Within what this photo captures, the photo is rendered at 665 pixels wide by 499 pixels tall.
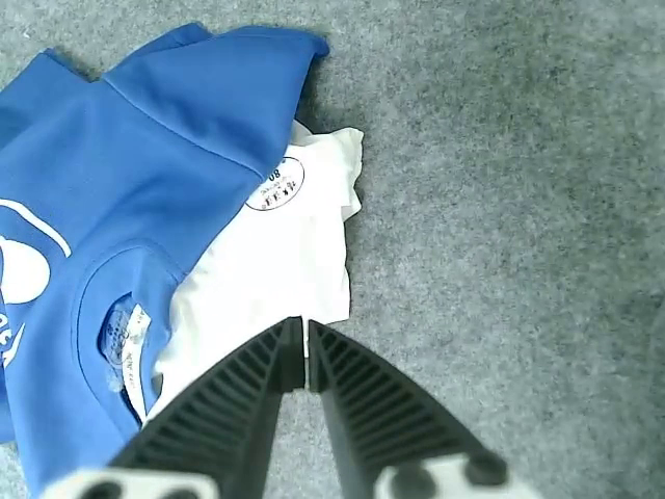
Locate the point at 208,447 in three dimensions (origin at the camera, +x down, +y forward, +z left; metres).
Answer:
(0.037, 0.087, 0.021)

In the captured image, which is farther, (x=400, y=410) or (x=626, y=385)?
(x=626, y=385)

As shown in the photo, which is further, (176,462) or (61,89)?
(61,89)

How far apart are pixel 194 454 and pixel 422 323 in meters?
0.182

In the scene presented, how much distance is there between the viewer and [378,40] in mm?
228

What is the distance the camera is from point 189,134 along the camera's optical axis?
0.705ft

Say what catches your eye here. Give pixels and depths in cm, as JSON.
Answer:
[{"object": "white shirt", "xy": [282, 251], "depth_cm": 22.3}, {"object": "blue shirt", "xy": [136, 177], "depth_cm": 22.2}]

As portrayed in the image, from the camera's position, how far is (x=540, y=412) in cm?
25.5

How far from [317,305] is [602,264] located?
14.3cm

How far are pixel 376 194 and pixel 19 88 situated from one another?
0.201 m

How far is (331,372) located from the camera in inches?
4.35

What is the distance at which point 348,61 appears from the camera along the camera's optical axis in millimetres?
231

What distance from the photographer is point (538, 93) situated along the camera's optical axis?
22.4cm

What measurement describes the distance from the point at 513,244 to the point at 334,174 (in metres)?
0.099

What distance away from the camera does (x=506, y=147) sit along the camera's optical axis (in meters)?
0.231

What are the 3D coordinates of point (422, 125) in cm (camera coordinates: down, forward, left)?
(-5.8, 23.3, -4.8)

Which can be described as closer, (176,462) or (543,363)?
(176,462)

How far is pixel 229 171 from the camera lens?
0.216 metres
